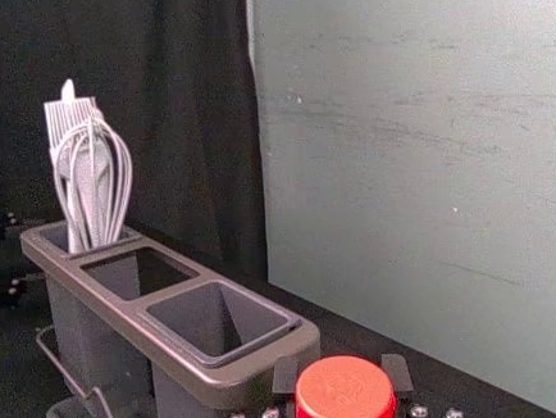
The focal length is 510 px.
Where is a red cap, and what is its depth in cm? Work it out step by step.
Pixel: (345, 405)
Edges: (295, 416), (395, 416)
Size in the image = 395 − 295 = 100 px
Physical size ≈ 2.6 cm
Depth = focal length × physical size ÷ size in the image = 510 × 2.6 ÷ 100 = 13.3 cm
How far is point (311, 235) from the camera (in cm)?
96.7
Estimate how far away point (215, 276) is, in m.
0.28
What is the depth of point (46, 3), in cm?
79.9
